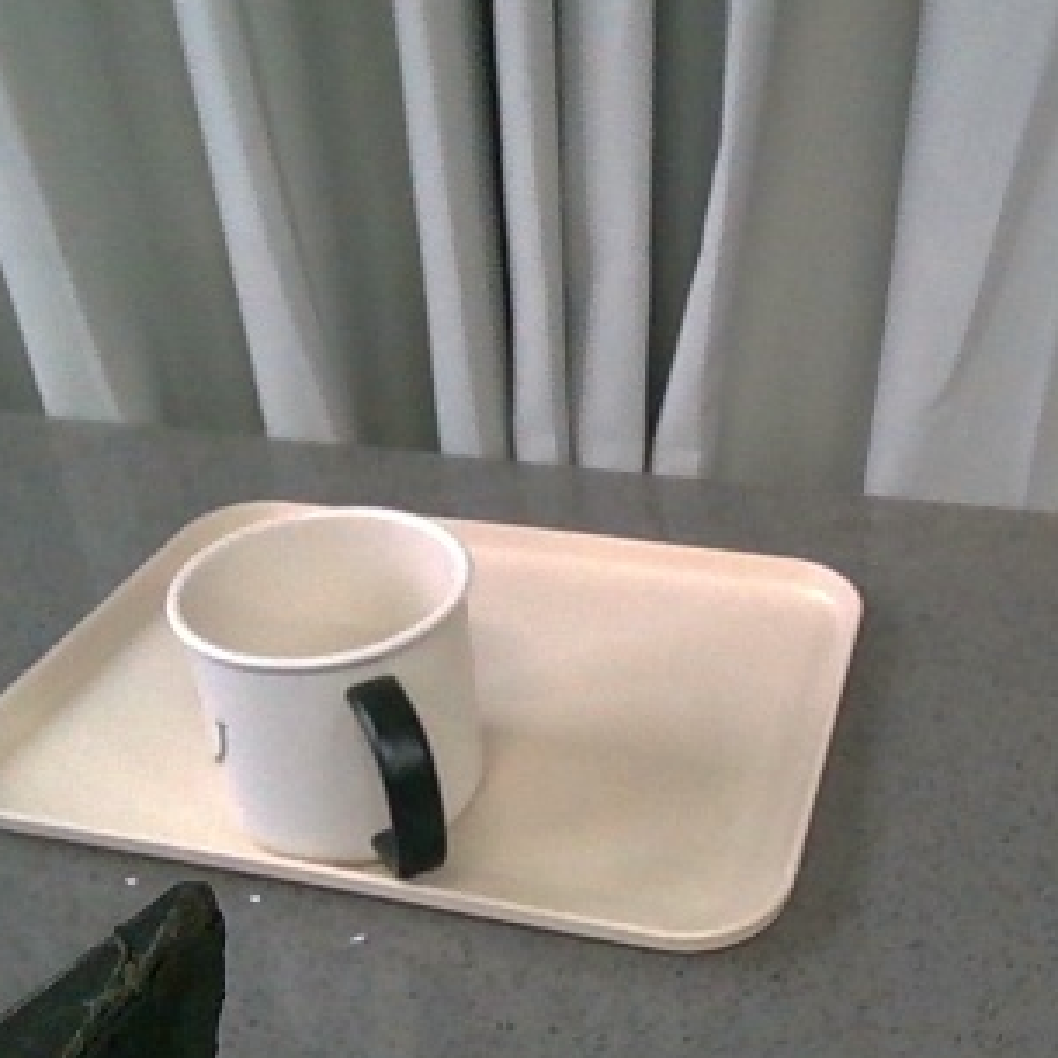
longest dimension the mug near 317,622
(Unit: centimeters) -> 12 cm
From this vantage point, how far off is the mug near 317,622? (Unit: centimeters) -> 48 cm
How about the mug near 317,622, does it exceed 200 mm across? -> No
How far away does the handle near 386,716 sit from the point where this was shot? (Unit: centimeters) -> 40 cm
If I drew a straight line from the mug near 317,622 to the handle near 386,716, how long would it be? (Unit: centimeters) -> 10 cm
